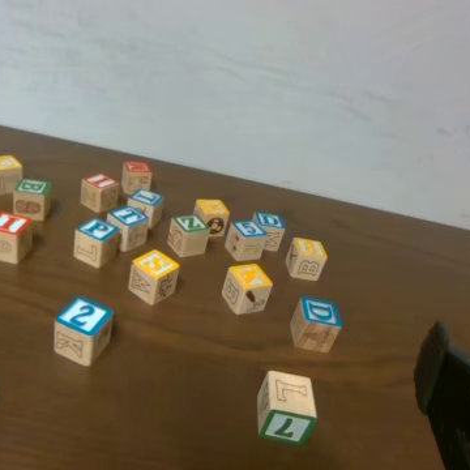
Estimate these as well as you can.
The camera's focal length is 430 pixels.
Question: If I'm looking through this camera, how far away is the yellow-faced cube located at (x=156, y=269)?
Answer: 34.9 centimeters.

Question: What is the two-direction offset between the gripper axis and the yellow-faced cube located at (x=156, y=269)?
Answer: 3.7 centimeters to the left, then 10.1 centimeters down.

